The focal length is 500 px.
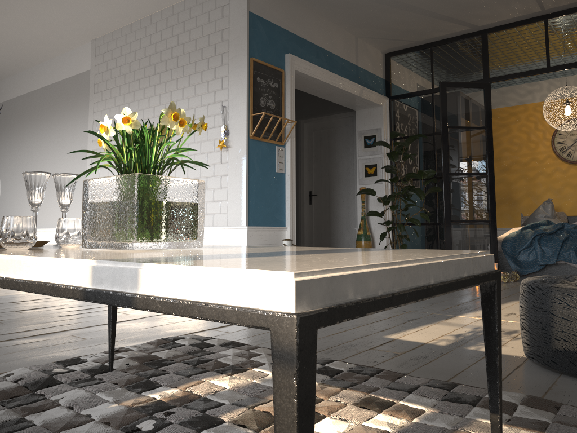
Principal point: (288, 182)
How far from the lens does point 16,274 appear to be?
0.92 m

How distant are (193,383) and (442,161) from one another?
15.5 feet

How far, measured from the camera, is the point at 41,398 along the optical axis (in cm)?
161

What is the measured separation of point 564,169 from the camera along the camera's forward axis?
25.6 ft

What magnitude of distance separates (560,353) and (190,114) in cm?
401

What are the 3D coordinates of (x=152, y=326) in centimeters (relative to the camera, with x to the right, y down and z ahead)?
(-80, 84, 292)

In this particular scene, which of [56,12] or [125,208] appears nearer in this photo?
[125,208]

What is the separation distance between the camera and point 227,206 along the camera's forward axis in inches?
183

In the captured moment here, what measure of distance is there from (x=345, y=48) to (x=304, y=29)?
836mm

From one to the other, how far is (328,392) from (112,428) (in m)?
0.68

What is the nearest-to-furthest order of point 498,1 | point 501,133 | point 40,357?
point 40,357, point 498,1, point 501,133

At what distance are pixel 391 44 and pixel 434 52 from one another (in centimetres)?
56

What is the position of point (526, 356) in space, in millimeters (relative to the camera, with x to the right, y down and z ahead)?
(1002, 733, 2098)

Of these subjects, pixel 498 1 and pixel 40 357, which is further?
pixel 498 1

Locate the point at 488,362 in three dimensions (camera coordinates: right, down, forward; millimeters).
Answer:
(422, 380, 1051)

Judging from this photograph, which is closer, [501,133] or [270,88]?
[270,88]

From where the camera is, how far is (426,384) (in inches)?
67.9

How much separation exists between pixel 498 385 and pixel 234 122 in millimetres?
3882

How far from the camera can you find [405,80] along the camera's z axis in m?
6.70

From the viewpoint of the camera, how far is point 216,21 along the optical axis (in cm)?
494

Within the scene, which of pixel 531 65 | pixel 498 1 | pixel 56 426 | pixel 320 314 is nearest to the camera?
pixel 320 314

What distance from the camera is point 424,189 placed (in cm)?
607

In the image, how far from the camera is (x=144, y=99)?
559cm
